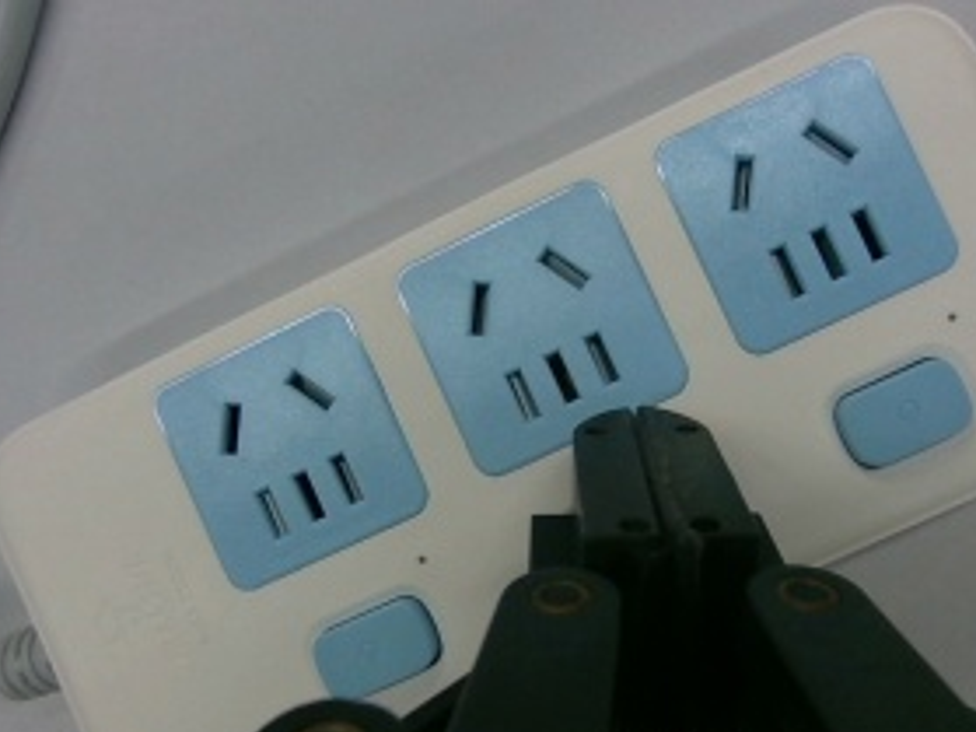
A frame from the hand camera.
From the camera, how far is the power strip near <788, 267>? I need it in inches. around 4.3 inches
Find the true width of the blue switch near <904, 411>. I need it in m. around 0.012 metres
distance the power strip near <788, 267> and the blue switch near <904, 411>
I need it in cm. around 2.6 centimetres
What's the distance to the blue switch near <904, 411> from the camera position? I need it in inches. around 4.2 inches
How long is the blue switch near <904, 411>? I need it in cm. around 1.8 centimetres
